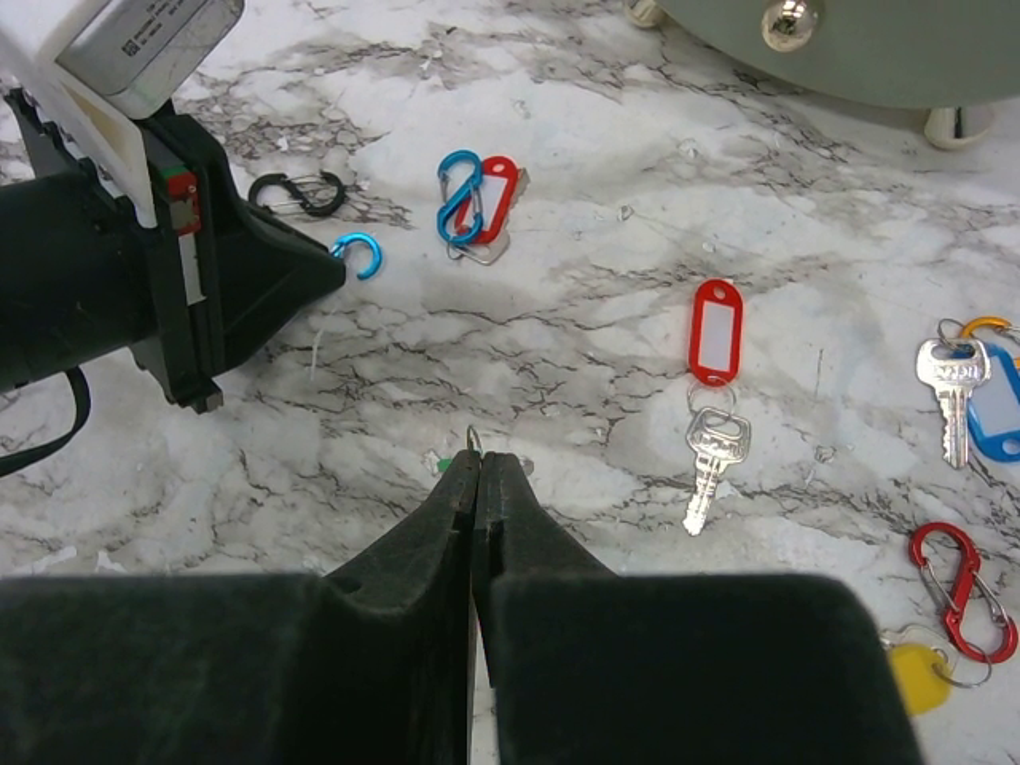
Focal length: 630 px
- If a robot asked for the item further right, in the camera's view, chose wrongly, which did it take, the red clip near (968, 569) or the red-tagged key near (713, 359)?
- the red-tagged key
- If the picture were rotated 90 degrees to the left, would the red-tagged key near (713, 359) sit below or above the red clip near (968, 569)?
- below
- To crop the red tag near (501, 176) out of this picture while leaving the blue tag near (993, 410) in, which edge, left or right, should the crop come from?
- left
